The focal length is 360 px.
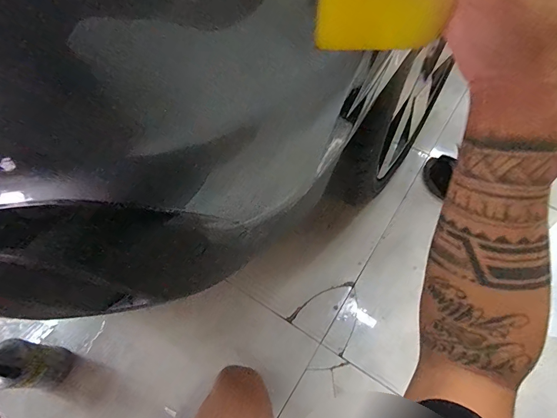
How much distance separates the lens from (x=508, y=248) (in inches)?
8.79

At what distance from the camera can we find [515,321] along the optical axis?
236 millimetres

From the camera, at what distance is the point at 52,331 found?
904 millimetres

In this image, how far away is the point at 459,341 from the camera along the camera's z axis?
25.5 cm

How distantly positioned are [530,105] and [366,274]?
0.729m

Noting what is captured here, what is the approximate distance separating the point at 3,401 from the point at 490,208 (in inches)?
41.61

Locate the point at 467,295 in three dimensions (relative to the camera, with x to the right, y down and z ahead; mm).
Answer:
(128, 58, 245)

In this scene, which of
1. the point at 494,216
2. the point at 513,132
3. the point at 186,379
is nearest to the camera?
the point at 513,132

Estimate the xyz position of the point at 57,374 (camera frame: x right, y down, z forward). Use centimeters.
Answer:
(-51.1, 38.1, 82.2)

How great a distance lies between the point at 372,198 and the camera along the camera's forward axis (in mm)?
917

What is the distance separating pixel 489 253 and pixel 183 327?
0.769 metres

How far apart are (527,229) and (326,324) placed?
2.212 feet

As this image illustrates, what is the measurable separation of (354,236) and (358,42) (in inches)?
29.07

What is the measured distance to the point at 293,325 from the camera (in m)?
0.849

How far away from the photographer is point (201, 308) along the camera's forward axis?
2.851 ft

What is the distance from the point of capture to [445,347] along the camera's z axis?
0.265m

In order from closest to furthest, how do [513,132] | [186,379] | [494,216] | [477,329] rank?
[513,132]
[494,216]
[477,329]
[186,379]

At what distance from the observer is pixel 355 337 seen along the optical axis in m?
0.810

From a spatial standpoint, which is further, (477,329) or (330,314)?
(330,314)

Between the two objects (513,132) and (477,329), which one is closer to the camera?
(513,132)

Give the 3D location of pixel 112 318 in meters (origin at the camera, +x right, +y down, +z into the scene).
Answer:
(-0.410, 0.268, 0.878)

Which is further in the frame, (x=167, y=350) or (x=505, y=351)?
(x=167, y=350)
